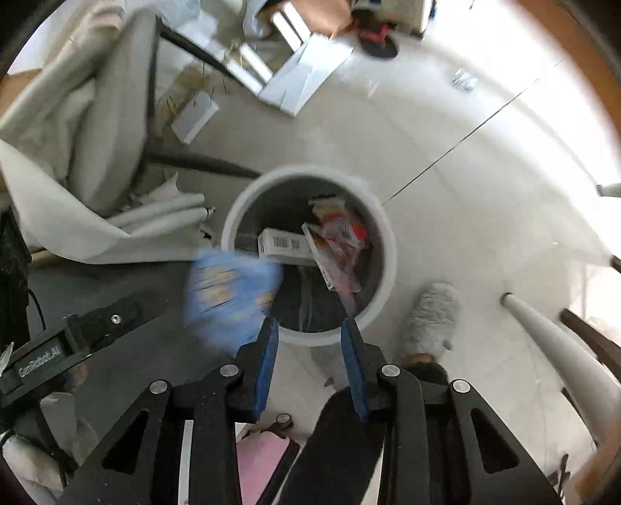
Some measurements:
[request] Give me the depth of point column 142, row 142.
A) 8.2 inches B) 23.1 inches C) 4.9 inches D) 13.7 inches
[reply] A)
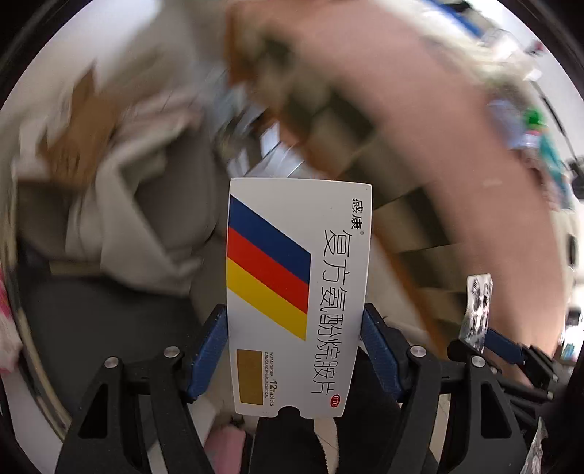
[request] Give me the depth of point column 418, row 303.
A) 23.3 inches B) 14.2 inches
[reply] B)
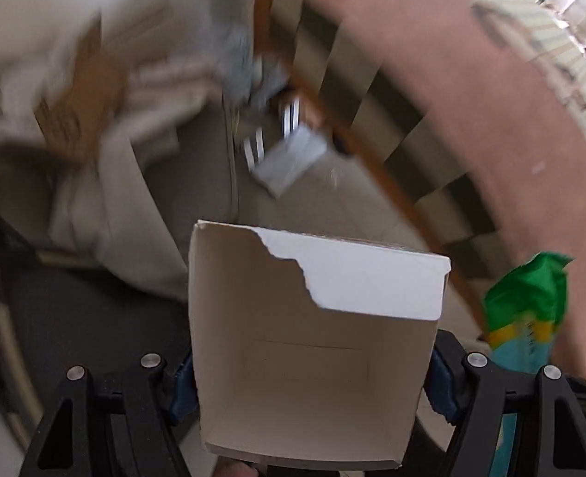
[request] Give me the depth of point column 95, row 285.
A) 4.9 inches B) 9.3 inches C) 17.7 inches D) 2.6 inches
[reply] C)
